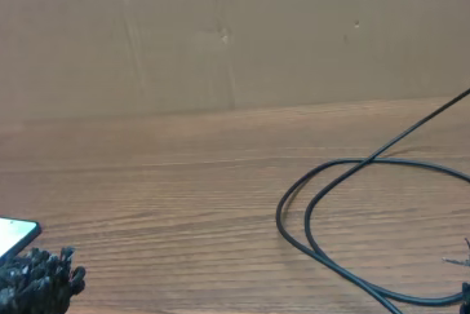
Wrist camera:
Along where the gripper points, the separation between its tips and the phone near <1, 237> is 25.2cm.
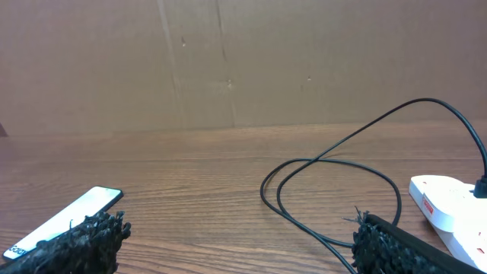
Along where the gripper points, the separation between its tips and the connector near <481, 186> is 15.1cm.
